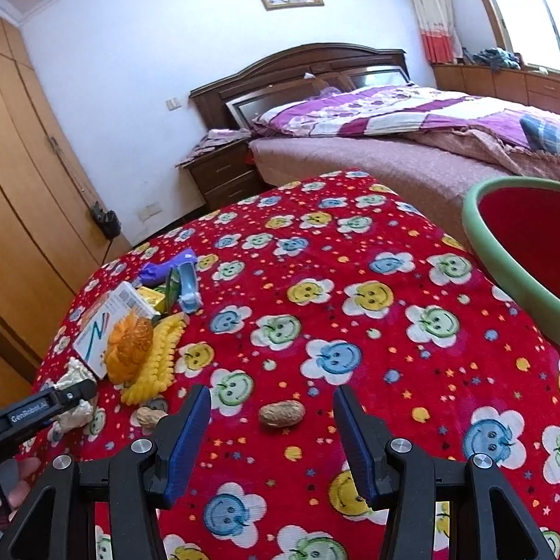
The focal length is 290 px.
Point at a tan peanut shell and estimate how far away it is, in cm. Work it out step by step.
Location: (282, 413)
Edge pixels: (259, 419), (305, 410)
Size in pixels = √((305 − 259)² + (419 − 410)²) = 47 px
Real size ≈ 2.7 cm
Depth = focal length × real size / size in pixels = 290 × 2.7 / 47 = 16.7 cm
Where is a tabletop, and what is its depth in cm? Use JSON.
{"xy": [327, 258], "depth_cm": 25.8}
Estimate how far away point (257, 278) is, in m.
0.28
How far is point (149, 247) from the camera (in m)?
0.47
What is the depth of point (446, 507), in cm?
9.4
